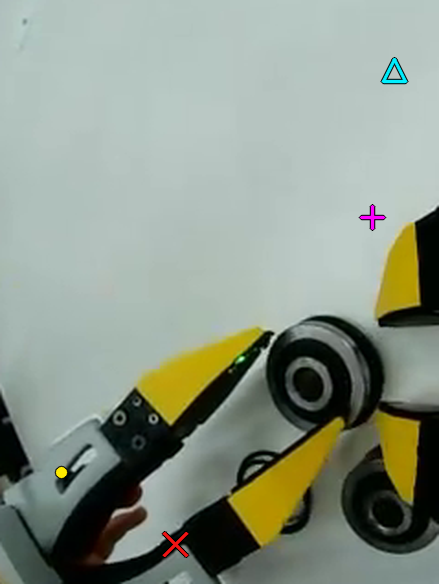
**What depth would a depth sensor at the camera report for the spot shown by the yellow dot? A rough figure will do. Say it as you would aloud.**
Thirteen centimetres

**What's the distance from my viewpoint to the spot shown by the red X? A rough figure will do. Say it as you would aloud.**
Eleven centimetres

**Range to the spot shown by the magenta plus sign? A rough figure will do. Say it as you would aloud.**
Thirteen centimetres

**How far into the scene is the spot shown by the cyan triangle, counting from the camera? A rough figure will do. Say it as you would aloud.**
Twelve centimetres

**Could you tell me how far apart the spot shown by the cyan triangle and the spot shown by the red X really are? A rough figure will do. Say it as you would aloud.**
Nineteen centimetres

